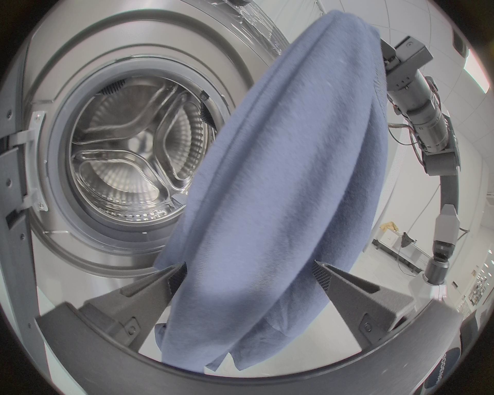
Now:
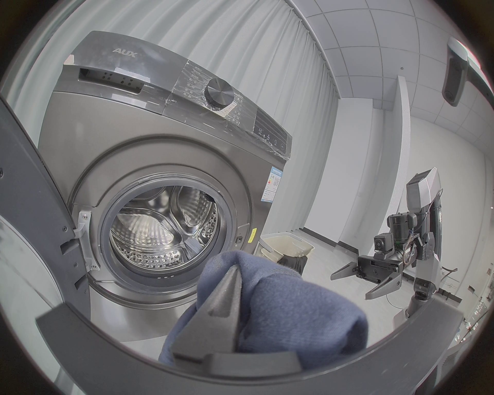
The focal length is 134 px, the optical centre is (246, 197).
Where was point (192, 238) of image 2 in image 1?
[181, 193]
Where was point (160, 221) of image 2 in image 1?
[143, 169]
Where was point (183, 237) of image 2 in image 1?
[170, 192]
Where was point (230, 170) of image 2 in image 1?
[238, 75]
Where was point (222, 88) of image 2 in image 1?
out of view
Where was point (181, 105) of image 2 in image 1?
out of view
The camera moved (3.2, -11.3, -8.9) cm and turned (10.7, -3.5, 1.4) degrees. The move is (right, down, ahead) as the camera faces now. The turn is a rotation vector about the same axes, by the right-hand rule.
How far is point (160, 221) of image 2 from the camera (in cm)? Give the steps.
Same point in image 1: (143, 169)
Lens distortion: too large to triangulate
Depth by eye ≈ 51.0 cm
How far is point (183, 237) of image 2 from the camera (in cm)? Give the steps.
Same point in image 1: (170, 192)
Lens distortion: too large to triangulate
Depth by eye ≈ 59.9 cm
